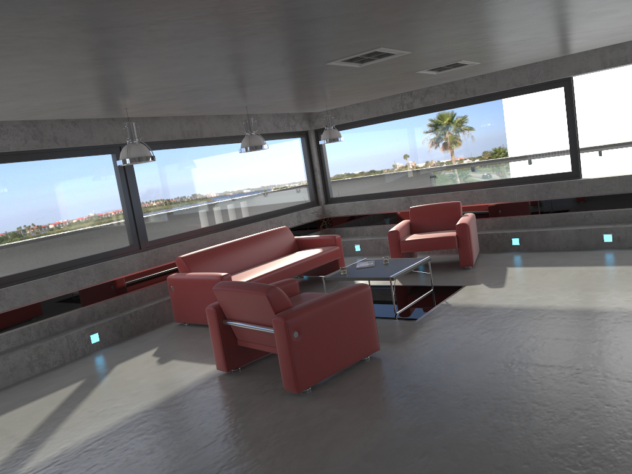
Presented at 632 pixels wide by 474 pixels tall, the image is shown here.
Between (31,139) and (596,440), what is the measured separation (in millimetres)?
6327

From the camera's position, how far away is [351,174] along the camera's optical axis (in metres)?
10.6

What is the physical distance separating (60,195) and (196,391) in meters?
3.46

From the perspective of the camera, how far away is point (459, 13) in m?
3.74

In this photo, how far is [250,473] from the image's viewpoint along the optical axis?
3.33 metres

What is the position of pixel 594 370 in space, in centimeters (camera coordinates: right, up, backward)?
(203, -97, -399)

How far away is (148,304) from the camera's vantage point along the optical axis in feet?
23.9

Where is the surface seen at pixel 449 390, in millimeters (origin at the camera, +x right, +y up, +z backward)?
(976, -1130, -4016)

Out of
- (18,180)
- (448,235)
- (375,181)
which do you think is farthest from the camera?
(375,181)

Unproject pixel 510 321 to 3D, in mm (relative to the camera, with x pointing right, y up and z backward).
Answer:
(1877, -821, -5293)

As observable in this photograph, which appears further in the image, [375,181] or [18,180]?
[375,181]

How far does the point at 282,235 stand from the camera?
8.63 meters

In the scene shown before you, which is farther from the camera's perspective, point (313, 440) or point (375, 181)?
point (375, 181)

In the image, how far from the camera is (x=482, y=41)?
4939 millimetres

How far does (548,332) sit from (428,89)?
5427 millimetres

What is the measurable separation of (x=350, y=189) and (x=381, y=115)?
62.4 inches

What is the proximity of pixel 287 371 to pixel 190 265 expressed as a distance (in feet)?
10.6

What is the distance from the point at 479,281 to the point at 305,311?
3389 mm

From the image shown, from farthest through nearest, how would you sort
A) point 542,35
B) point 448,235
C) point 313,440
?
1. point 448,235
2. point 542,35
3. point 313,440

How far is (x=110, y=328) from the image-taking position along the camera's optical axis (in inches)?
265

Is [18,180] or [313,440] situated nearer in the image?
[313,440]

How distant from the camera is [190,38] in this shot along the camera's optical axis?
10.8ft

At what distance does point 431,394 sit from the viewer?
4.02 metres
